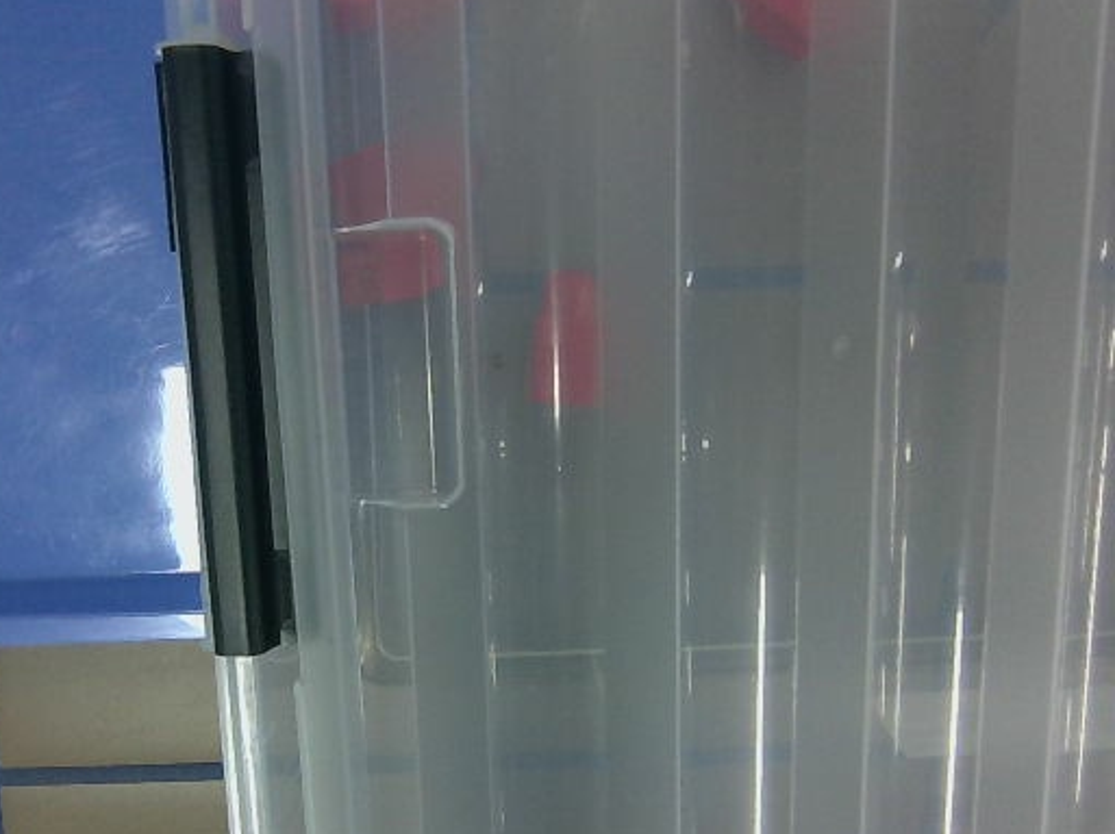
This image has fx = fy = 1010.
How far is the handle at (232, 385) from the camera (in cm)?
28.7
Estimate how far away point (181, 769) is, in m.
0.507
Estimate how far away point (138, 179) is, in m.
0.449
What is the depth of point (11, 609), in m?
0.470
